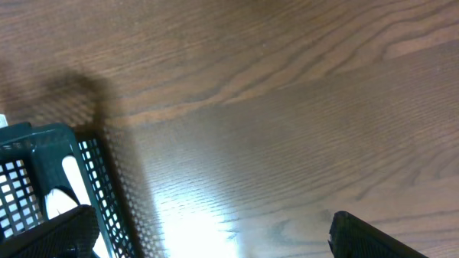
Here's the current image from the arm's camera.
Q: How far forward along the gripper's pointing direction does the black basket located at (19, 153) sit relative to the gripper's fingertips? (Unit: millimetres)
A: 207 millimetres
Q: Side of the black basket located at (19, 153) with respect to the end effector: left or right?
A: left
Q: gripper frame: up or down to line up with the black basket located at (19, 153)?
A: down
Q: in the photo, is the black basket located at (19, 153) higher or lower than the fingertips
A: higher
